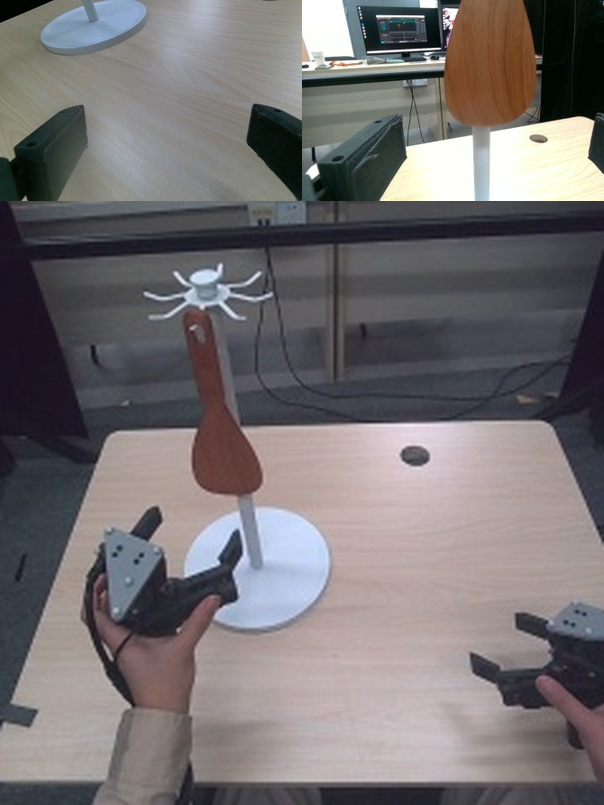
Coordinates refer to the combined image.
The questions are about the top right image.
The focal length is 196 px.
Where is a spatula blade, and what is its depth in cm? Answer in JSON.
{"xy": [489, 68], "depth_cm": 15.0}
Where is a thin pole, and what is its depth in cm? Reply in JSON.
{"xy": [481, 171], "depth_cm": 21.6}
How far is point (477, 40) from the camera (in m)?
0.141
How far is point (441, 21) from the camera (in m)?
1.697
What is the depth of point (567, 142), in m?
0.531
